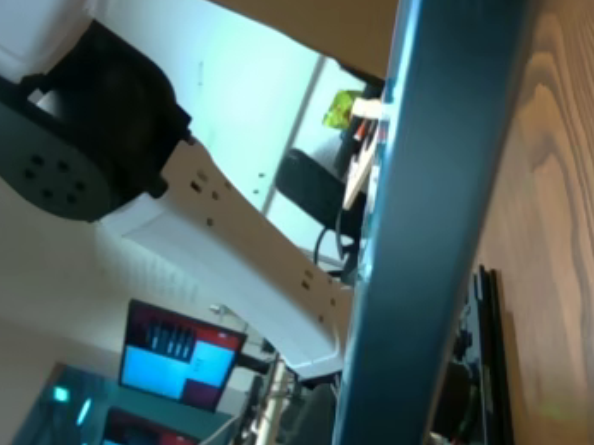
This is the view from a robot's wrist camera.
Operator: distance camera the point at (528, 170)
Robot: 56.2 cm.
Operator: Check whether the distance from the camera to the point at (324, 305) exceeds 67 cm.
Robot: Nope.
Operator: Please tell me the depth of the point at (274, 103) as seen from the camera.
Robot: 315.0 cm.
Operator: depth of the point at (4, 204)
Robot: 389.6 cm.
